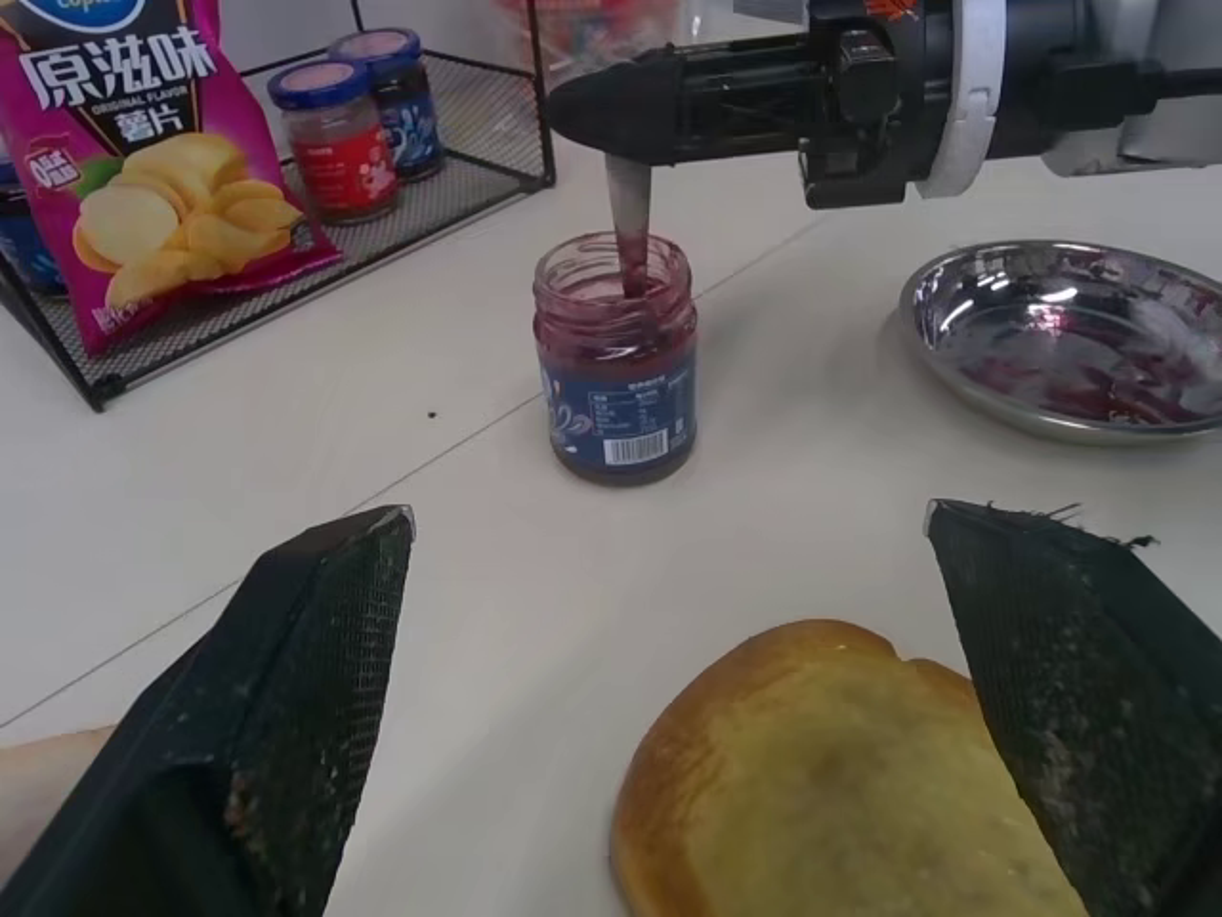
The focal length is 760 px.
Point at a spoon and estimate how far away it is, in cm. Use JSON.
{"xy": [629, 220], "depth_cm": 25.1}
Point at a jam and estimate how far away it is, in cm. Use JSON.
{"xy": [617, 367], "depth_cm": 25.2}
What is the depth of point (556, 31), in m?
0.530
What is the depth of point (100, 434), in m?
0.340
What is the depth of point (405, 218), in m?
0.481
